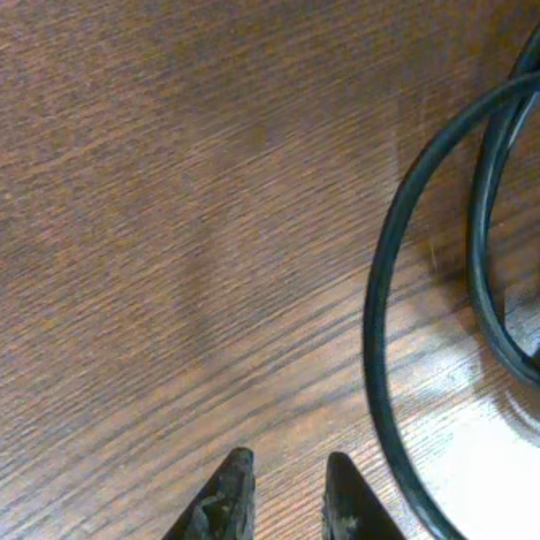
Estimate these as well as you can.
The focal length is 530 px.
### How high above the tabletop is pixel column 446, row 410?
0 inches

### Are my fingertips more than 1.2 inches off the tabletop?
yes

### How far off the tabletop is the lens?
6 inches

